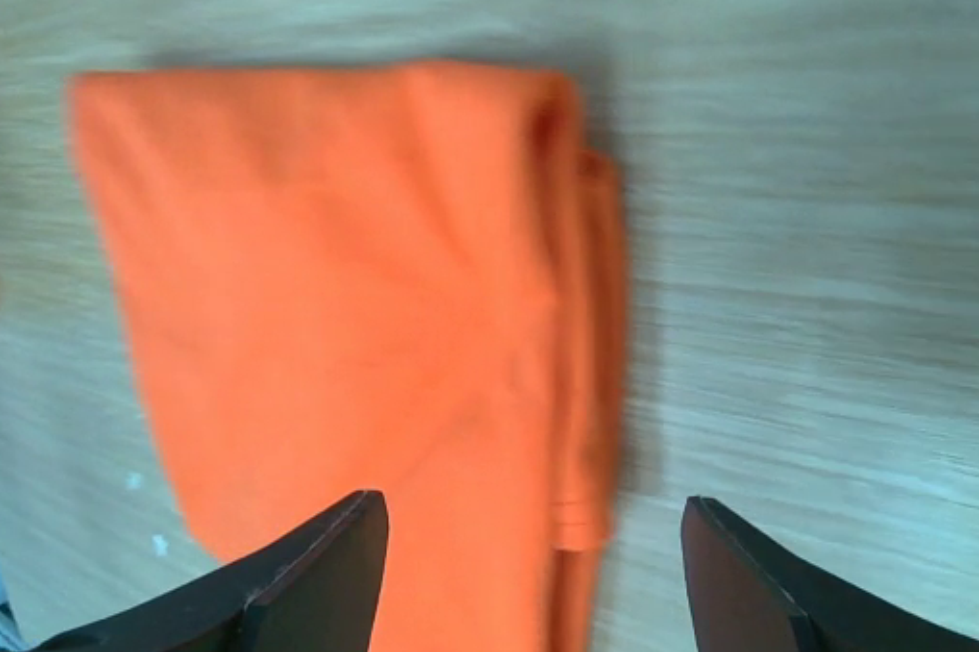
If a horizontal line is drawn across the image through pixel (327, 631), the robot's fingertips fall above it.
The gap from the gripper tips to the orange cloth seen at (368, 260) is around 12 cm.
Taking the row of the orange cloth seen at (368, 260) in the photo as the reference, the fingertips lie below it.
